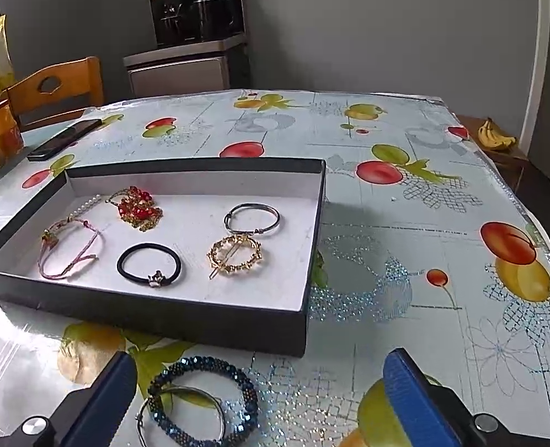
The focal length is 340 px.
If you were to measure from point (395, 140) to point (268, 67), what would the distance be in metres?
1.11

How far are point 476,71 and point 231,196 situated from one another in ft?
4.59

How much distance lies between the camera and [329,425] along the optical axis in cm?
14.9

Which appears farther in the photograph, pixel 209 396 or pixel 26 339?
pixel 26 339

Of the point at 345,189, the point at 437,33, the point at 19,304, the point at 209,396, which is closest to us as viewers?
the point at 209,396

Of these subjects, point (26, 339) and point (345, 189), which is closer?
point (26, 339)

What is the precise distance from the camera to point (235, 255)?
0.25m

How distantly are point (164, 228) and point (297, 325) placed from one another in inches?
6.74

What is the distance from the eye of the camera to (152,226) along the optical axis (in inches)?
11.50

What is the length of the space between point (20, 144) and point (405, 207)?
0.75 metres

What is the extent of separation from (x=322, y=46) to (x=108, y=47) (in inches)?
39.22

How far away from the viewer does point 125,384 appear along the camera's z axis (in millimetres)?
90

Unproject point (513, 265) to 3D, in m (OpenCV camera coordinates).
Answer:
(0.198, 0.027, 0.229)

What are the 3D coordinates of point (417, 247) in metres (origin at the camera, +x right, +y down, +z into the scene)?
(0.114, 0.017, 0.253)

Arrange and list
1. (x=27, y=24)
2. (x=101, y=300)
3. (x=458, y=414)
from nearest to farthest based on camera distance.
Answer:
1. (x=458, y=414)
2. (x=101, y=300)
3. (x=27, y=24)

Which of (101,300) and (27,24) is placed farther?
(27,24)

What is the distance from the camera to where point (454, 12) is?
104.9 cm

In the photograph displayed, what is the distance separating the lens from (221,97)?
626mm

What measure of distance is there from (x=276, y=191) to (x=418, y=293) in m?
0.16

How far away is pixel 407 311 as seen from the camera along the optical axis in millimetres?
205

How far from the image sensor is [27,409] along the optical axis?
0.15 m

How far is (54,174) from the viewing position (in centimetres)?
43.8

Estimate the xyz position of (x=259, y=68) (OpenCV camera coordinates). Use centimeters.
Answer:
(-5.9, -68.0, 137.8)
